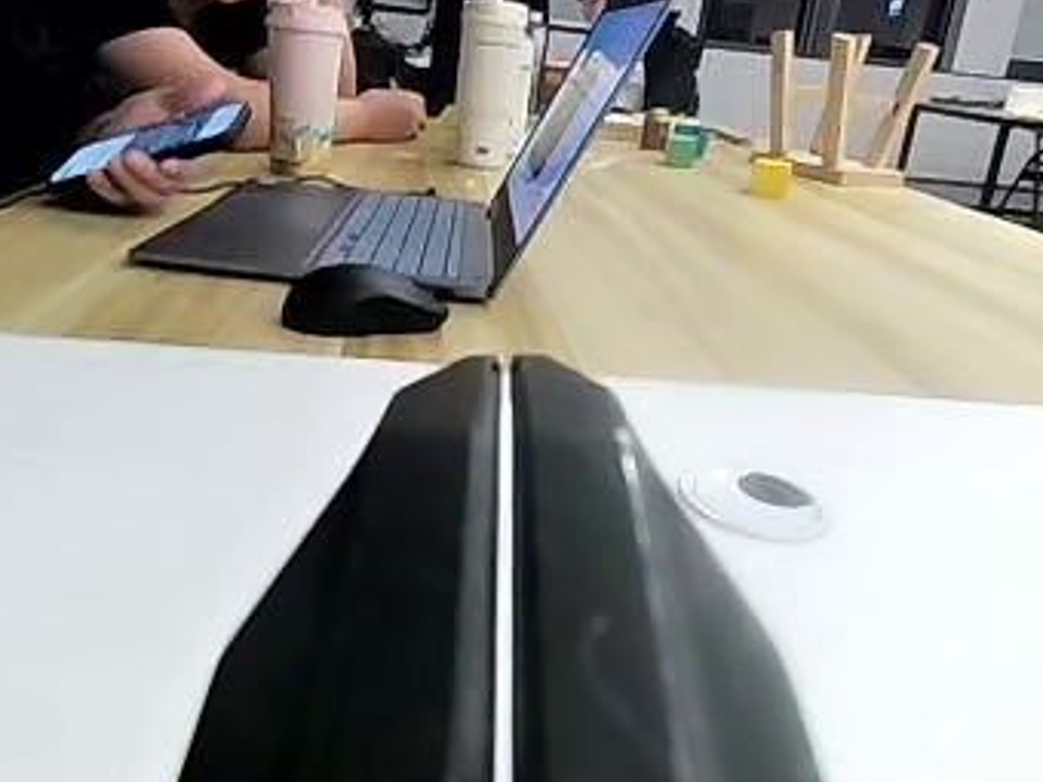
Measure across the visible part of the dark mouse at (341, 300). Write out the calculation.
True size ≈ 8.3 cm
Endpoints: (286, 300), (437, 300)
Size in the image = 437 − 286 = 151 px
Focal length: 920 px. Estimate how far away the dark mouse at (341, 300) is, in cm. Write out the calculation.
Depth = focal length × true size / size in the image = 920 × 8.3 / 151 = 50.6 cm
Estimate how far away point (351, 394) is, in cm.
40.7
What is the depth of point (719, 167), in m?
1.273
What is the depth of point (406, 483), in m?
0.073
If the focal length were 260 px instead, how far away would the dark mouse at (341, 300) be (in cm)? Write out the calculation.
Depth = focal length × true size / size in the image = 260 × 8.3 / 151 = 14.3 cm
